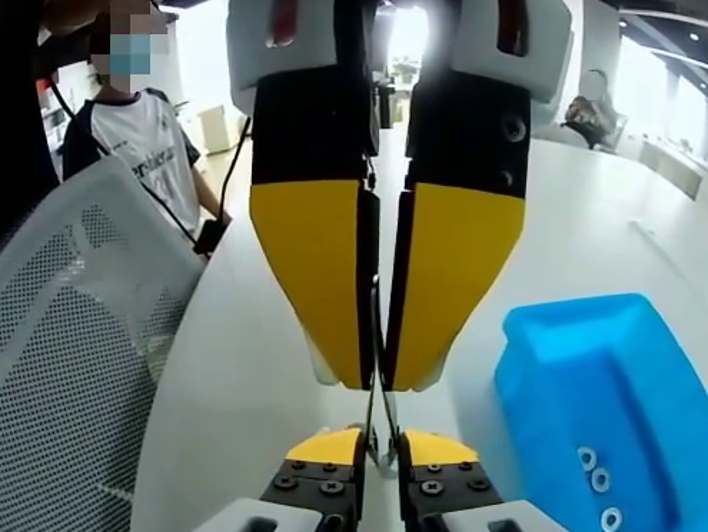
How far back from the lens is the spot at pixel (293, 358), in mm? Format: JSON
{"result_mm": 189}
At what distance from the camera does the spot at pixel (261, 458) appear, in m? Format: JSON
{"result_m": 0.13}
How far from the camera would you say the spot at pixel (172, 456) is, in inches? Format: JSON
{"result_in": 5}
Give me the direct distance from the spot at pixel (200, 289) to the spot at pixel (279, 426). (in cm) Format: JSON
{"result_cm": 16}
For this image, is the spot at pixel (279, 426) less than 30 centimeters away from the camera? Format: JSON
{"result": true}
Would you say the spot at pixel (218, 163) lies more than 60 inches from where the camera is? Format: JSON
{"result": true}
